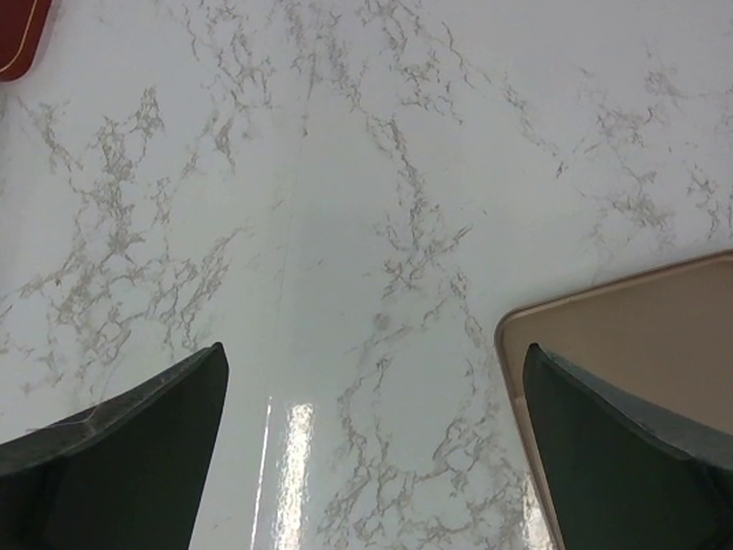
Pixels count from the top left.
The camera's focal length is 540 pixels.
Camera-to-spot at pixel (534, 38) range?
a) 0.202 m
b) 0.622 m
c) 0.427 m
d) 0.294 m
Answer: c
Please determine how far apart the spot at pixel (625, 60) and the spot at pixel (534, 38) are.
a) 0.047 m
b) 0.111 m
c) 0.170 m
d) 0.072 m
Answer: d
What distance is the spot at pixel (267, 472) from the camera at?
a) 0.592 m
b) 0.241 m
c) 0.378 m
Answer: c
